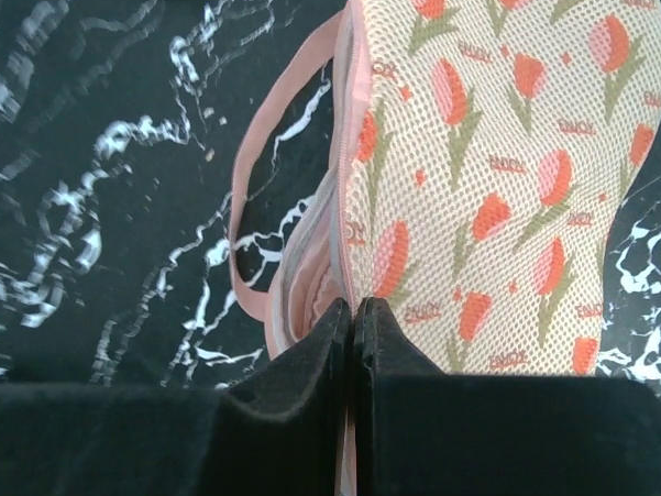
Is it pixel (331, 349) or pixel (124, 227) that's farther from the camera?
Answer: Pixel (124, 227).
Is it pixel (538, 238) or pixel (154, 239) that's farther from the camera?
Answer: Pixel (154, 239).
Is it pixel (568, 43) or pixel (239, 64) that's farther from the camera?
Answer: Pixel (239, 64).
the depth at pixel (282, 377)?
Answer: Around 0.084 metres.
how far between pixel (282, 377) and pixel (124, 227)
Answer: Around 0.274 metres.
